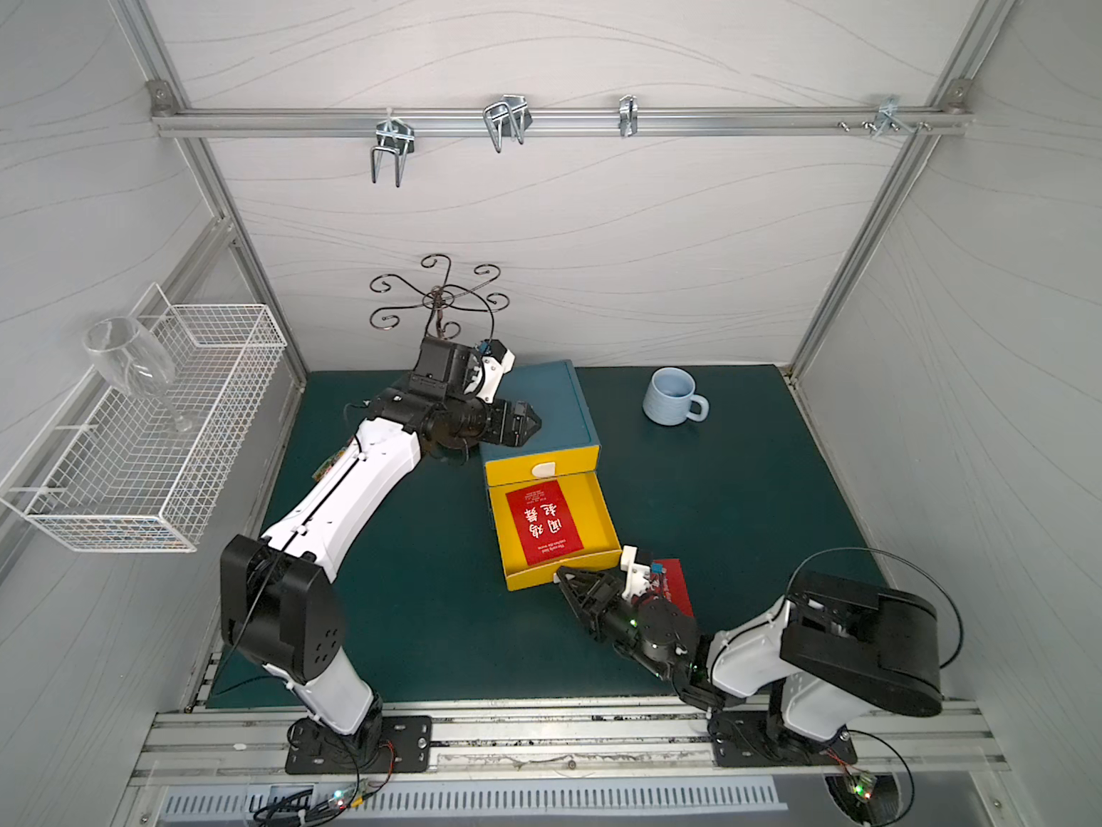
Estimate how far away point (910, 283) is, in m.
0.915
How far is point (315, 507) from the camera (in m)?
0.488
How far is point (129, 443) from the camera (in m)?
0.689
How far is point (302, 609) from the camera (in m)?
0.436
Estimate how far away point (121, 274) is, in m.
0.717
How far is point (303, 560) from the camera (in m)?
0.450
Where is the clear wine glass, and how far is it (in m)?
(132, 361), 0.673 m
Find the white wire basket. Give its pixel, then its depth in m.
(118, 468), 0.673 m
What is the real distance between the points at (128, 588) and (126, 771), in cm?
25.6
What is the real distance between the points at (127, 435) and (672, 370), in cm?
96.7
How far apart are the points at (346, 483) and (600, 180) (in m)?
0.691
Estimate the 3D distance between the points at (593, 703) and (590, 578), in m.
0.210
